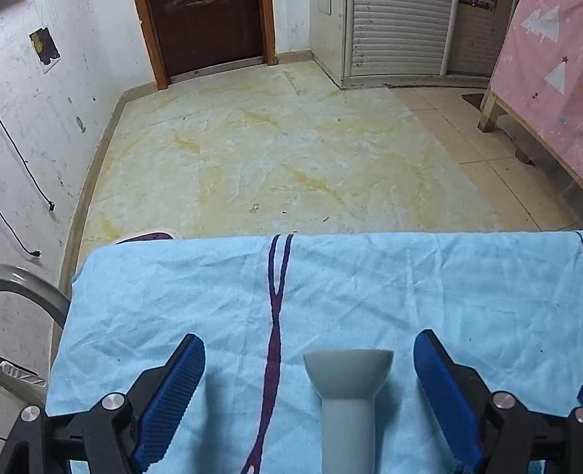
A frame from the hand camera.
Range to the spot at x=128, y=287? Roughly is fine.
0.15 m
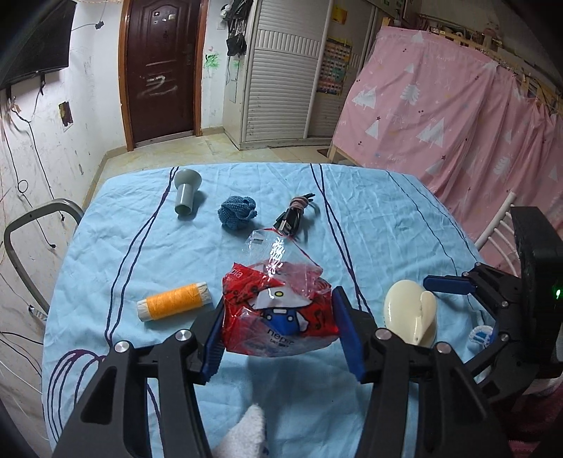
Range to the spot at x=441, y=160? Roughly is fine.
1.05 m
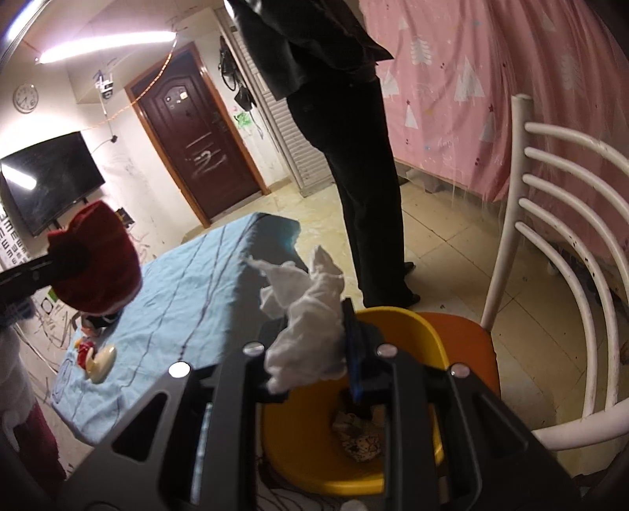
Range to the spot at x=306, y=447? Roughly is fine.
0.26 m
